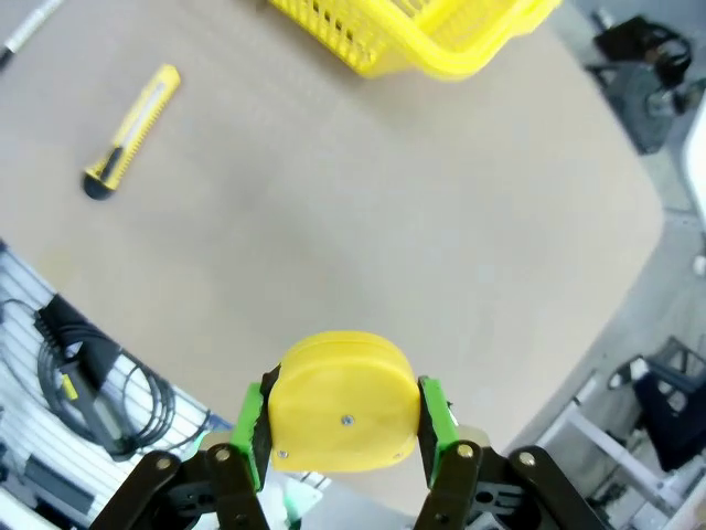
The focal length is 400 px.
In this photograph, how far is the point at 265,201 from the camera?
325 mm

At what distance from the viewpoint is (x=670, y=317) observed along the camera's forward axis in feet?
4.792

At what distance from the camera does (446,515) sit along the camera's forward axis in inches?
3.17

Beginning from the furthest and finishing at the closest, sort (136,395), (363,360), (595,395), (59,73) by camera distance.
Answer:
(595,395) > (136,395) > (59,73) > (363,360)

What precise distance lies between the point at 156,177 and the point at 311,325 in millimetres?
187

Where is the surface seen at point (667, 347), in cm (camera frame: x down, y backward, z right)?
(33.7, -149.1, 157.4)

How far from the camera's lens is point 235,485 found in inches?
3.39

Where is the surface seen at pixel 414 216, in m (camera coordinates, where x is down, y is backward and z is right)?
(-0.058, -0.376, 0.066)

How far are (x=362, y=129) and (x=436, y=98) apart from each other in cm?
8.1

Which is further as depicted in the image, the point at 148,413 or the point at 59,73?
the point at 148,413

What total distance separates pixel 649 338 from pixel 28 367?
2106mm

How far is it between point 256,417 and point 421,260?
0.296 metres

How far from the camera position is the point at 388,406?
0.421ft

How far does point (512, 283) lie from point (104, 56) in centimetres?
45.3

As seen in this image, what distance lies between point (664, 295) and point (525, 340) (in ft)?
5.278

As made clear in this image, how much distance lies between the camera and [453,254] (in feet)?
1.292

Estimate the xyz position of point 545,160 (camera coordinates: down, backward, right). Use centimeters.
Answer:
(-12.2, -37.2, 20.9)

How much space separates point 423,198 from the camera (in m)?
0.373

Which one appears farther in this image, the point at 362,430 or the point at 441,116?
the point at 441,116

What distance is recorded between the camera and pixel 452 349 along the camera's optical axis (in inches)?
16.55

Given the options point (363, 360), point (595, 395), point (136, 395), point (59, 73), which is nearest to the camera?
point (363, 360)

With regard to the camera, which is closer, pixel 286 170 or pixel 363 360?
pixel 363 360

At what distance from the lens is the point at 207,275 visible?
32.4 centimetres
